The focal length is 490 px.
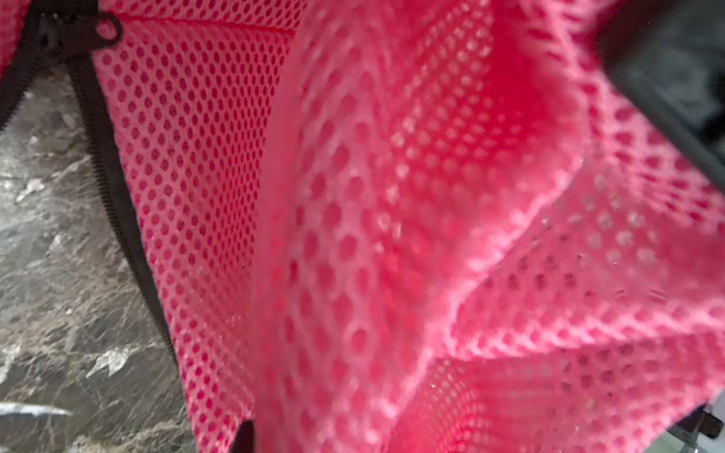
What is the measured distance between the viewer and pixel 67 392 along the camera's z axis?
0.561 feet

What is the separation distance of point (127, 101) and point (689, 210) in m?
0.11

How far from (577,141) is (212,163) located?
7.9 centimetres

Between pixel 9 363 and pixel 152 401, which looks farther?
pixel 152 401

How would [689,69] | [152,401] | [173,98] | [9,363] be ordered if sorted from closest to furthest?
[689,69] < [173,98] < [9,363] < [152,401]

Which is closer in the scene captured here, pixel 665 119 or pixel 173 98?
pixel 665 119

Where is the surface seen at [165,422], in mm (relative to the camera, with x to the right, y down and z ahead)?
(-90, 82, 218)

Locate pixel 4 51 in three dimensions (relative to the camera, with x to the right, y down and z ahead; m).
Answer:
(-0.088, -0.040, 0.103)

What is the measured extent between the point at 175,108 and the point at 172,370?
0.13m

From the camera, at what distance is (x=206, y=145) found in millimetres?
113

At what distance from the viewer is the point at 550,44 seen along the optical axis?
65mm

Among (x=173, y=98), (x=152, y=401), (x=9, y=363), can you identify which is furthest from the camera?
(x=152, y=401)

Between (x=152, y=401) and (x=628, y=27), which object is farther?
(x=152, y=401)

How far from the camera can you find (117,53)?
4.25 inches

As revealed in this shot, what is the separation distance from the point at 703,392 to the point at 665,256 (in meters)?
0.02

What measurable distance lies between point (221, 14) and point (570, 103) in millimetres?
78

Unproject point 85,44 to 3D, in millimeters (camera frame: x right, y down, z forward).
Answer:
(-69, -42, 107)

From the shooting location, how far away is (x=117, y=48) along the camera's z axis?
10.8cm

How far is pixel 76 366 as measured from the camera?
169 millimetres

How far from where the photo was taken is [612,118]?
0.07 m

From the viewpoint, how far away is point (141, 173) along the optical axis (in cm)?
11.4

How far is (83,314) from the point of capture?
161 millimetres

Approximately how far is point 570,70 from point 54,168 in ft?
0.44
